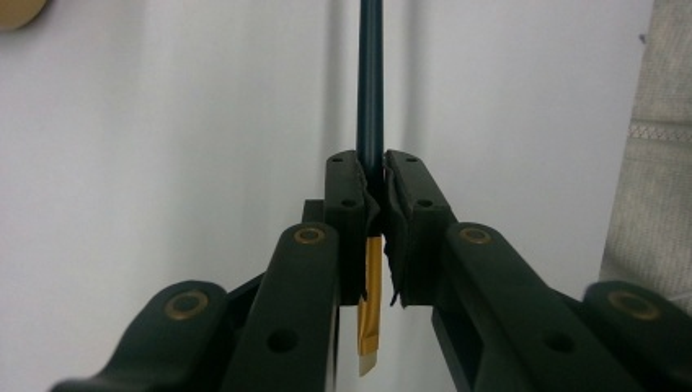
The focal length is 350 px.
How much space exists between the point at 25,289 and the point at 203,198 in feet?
0.30

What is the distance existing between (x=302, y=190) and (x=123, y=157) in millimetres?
78

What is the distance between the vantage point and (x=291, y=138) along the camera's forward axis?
147 millimetres

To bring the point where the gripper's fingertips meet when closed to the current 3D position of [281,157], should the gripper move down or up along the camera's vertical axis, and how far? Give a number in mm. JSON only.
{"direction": "up", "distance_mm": 22}

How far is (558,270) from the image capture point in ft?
0.48

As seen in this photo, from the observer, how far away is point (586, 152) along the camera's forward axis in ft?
0.47

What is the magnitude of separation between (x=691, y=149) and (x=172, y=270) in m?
0.23

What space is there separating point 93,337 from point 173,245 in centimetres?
5.7

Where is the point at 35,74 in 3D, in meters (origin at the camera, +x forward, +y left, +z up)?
(0.148, 0.131, 0.051)

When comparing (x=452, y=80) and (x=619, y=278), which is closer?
(x=452, y=80)

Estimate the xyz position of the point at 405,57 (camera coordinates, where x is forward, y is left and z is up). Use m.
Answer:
(0.143, -0.025, 0.056)

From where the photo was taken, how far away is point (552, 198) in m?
0.14

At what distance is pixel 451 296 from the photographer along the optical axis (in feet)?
0.24

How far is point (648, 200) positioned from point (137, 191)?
23.4 centimetres

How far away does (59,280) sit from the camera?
0.507ft

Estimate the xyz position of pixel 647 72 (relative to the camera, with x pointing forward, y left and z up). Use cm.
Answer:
(16.4, -14.2, 5.7)

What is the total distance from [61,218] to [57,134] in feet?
0.12

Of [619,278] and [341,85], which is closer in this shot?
[341,85]

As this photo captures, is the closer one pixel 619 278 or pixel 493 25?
pixel 493 25

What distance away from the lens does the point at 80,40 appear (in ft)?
0.48

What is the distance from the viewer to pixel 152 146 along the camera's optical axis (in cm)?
14.9

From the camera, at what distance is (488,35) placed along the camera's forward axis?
141 millimetres

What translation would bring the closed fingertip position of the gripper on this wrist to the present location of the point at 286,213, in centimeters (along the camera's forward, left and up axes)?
(3.6, 3.5, -0.1)

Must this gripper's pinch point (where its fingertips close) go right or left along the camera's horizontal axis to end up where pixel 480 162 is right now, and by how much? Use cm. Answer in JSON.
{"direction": "right", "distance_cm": 4.5}

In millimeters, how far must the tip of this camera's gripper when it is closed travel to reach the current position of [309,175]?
46
